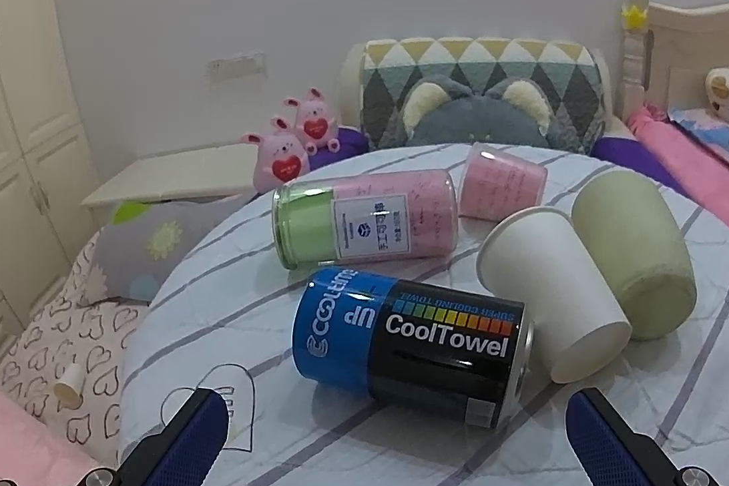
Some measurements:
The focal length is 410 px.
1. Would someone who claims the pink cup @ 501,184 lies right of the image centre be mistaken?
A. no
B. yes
A. no
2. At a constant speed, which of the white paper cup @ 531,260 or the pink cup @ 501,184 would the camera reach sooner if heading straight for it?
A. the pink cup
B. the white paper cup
B. the white paper cup
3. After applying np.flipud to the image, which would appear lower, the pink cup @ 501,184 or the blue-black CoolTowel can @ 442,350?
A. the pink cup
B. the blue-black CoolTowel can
A. the pink cup
